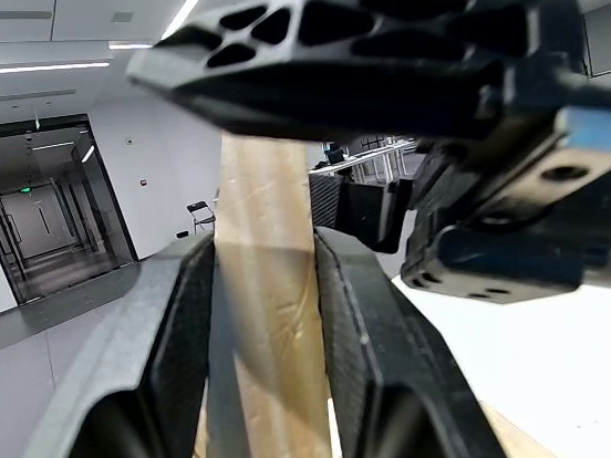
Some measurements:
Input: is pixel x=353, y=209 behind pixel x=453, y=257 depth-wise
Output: Yes
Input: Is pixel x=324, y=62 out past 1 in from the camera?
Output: Yes
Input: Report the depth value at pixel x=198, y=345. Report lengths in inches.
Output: 3.0
